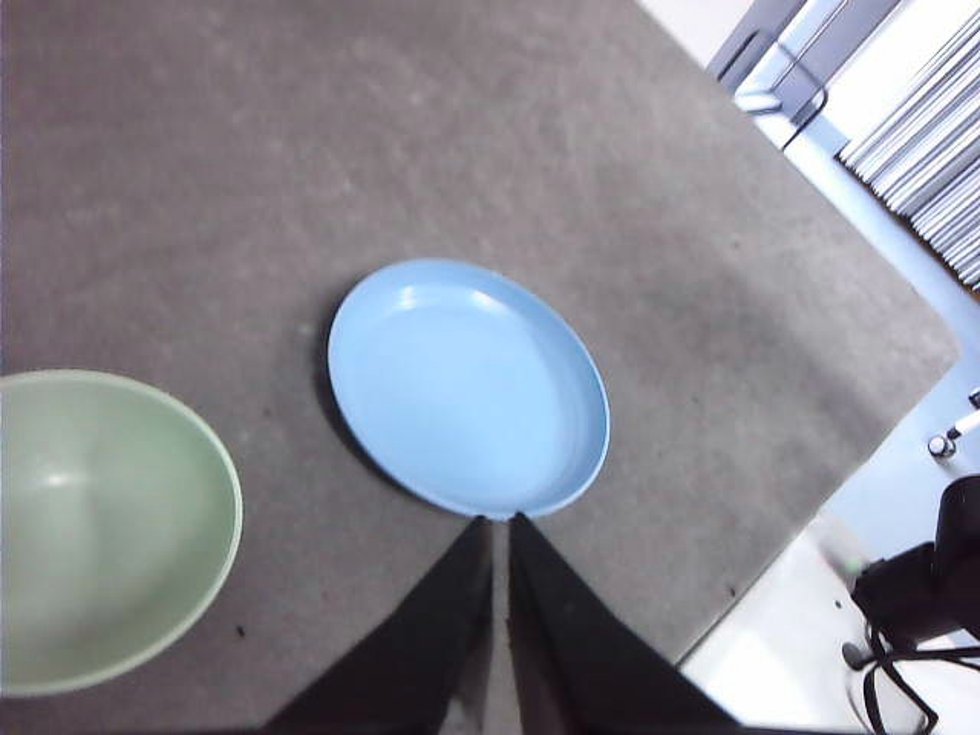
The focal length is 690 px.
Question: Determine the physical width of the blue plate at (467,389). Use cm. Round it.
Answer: About 20 cm

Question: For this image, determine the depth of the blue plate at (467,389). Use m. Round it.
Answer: About 0.47 m

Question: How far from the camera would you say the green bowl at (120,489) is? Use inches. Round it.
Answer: About 14 in

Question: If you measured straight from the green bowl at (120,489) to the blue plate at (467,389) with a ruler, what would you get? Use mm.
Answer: About 214 mm

